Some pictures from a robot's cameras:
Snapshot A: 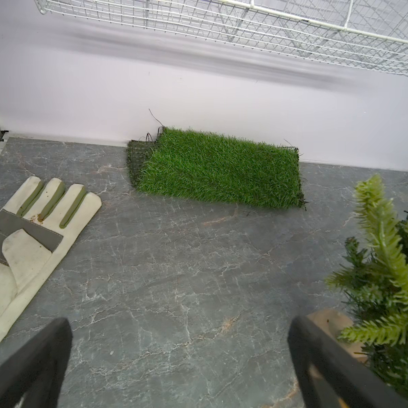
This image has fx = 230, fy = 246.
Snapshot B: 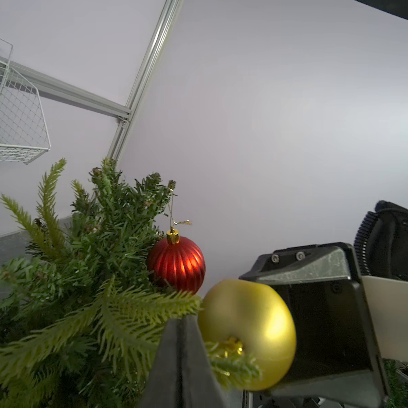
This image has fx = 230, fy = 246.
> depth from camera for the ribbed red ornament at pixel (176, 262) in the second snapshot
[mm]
Roughly 196 mm
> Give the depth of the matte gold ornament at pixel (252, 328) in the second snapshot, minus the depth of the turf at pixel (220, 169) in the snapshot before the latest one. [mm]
-380 mm
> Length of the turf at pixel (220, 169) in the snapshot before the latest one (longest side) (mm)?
Roughly 382 mm
